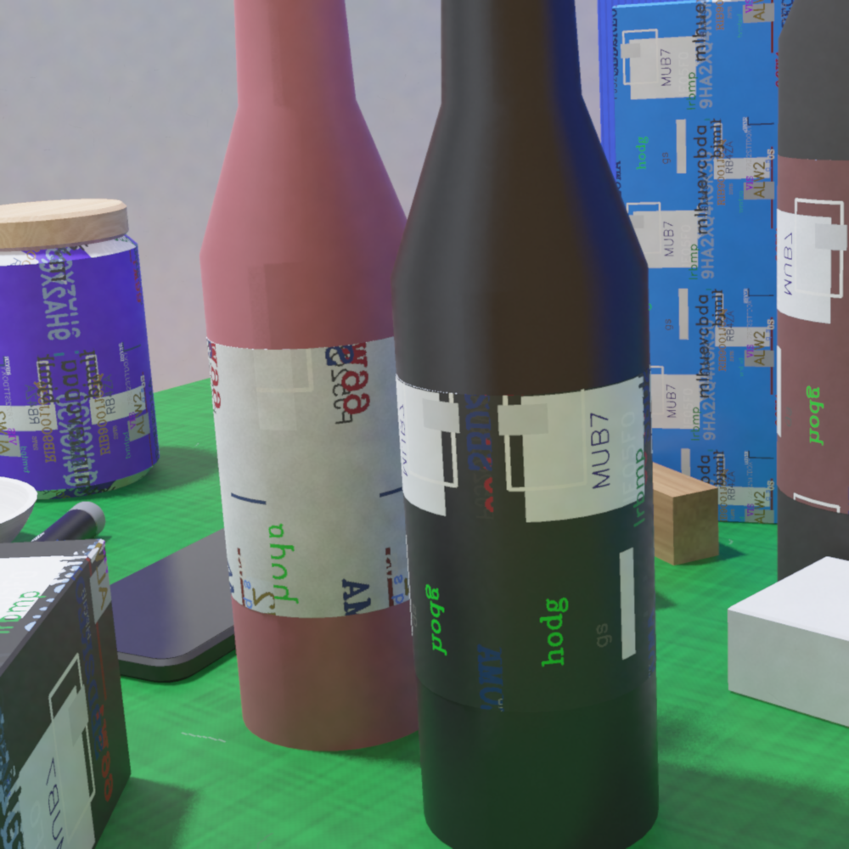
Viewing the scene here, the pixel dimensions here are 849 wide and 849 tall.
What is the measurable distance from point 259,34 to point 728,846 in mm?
235

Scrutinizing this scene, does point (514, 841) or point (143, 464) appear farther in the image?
point (143, 464)

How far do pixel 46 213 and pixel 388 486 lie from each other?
1.032 ft

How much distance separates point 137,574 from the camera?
546 mm

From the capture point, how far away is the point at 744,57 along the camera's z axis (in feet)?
1.79

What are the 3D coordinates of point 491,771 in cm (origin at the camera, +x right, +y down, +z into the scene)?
(1.6, 8.1, 34.9)

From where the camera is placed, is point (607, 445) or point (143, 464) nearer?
point (607, 445)

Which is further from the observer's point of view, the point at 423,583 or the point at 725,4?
the point at 725,4

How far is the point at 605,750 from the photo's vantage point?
348 mm

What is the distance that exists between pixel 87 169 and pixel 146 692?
707 mm

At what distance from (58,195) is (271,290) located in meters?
0.74

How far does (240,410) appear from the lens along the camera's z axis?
1.313 feet

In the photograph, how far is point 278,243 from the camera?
0.38m

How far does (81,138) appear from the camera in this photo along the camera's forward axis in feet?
3.57

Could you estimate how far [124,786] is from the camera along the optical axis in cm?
40.1

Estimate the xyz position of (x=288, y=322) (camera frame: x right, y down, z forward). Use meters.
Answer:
(-0.036, -0.027, 0.387)

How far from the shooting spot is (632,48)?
556 mm
